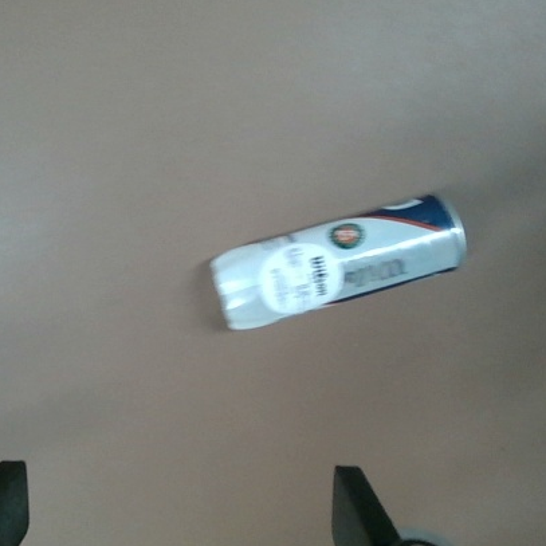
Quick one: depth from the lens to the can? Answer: Estimated at 442 millimeters.
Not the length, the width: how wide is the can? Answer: 69 millimeters, roughly.
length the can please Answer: Looks like 216 millimeters.
